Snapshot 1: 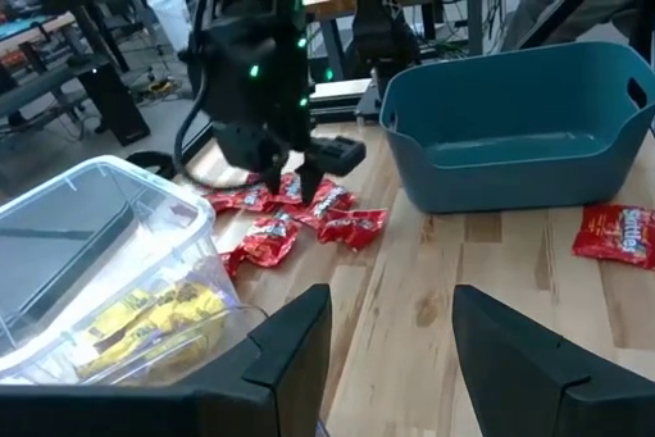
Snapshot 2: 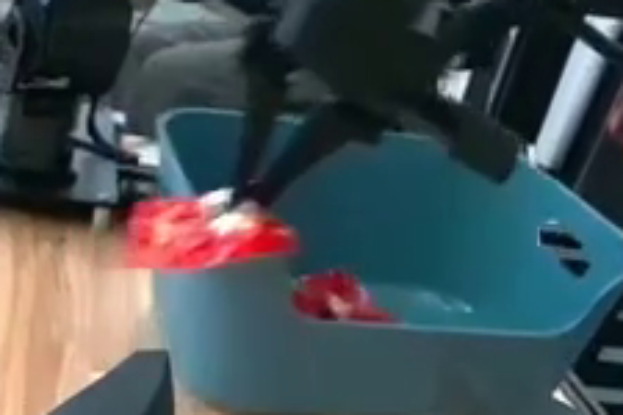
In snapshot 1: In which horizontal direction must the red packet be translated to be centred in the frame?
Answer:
left
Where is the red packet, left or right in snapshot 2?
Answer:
left
